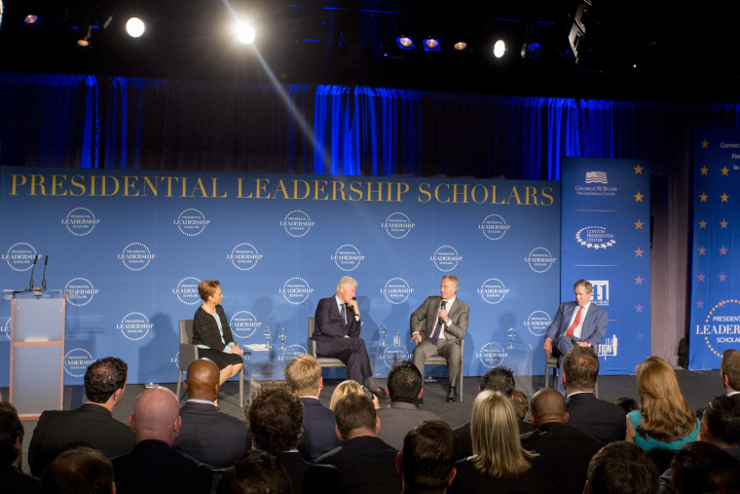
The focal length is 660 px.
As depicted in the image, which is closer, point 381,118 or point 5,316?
point 5,316

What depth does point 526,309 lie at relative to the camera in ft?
24.7

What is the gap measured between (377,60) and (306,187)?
168 cm

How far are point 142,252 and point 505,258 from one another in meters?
4.00

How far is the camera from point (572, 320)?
21.3 feet

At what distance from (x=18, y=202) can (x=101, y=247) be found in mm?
918

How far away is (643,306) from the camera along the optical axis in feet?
25.2

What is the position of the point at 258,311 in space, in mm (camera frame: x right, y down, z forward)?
(-1201, 692, 7098)

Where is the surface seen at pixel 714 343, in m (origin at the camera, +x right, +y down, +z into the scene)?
(4.13, 1.16, 7.91)

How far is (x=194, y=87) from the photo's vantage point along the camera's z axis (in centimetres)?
741

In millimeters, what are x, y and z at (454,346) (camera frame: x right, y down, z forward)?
(825, 973, 6457)

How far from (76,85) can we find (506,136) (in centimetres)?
501

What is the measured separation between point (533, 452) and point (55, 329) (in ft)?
14.2

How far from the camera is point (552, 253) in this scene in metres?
7.65

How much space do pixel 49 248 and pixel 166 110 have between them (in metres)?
1.95

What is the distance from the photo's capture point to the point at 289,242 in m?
7.20

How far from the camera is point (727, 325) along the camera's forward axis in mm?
7992

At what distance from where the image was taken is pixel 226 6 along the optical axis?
654cm

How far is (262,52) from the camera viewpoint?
725cm

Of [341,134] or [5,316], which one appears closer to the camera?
[5,316]
